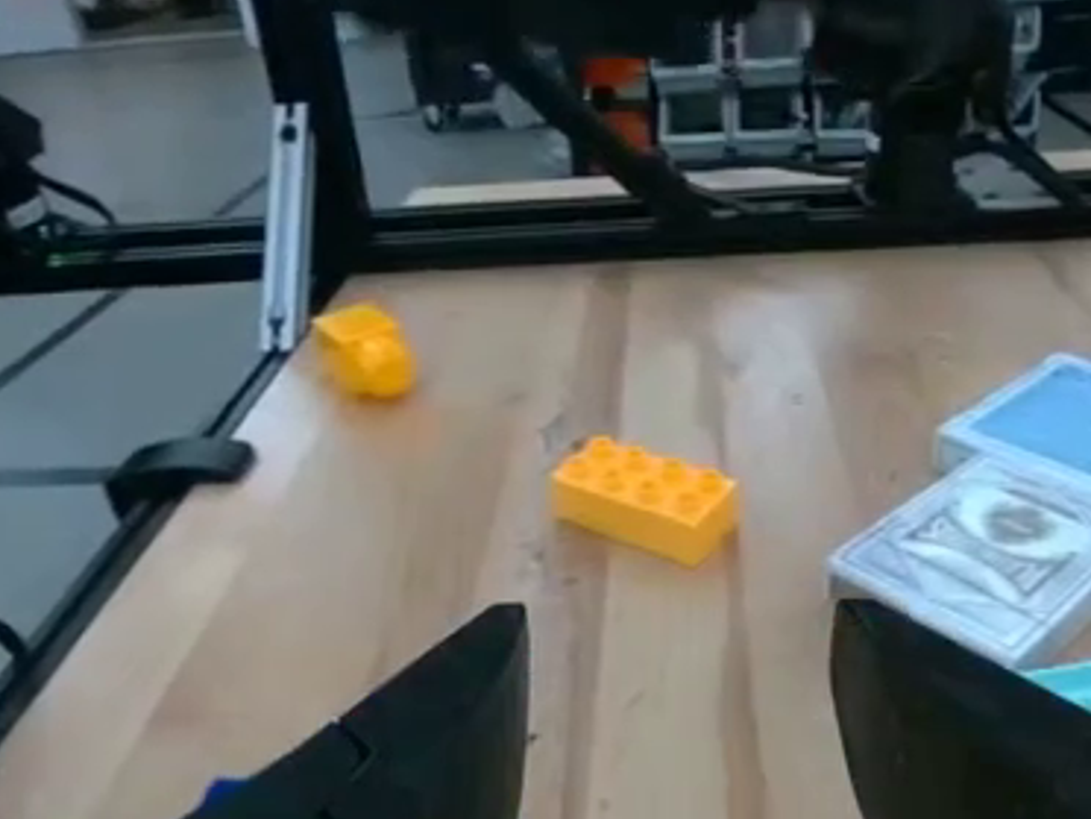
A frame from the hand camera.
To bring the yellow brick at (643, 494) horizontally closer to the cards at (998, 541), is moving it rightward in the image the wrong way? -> no
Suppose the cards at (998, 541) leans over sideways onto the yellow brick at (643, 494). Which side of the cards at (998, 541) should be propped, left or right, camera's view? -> left
